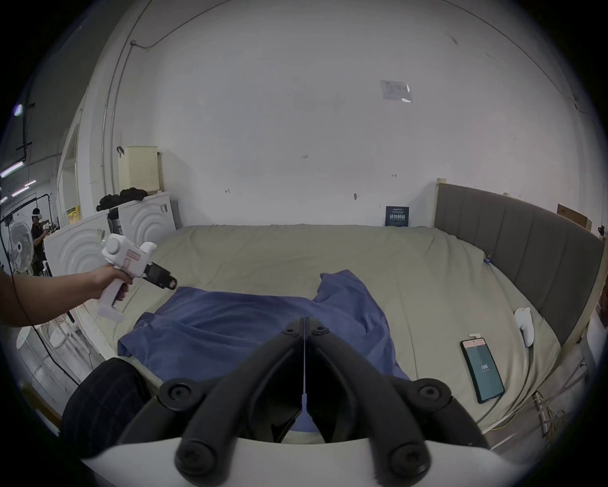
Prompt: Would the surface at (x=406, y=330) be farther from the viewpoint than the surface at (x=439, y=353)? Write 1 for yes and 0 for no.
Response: 1

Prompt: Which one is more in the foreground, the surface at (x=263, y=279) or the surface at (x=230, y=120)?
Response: the surface at (x=263, y=279)

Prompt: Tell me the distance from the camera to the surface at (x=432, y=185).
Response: around 40.6 in

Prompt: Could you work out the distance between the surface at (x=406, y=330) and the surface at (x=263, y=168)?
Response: around 50.3 in

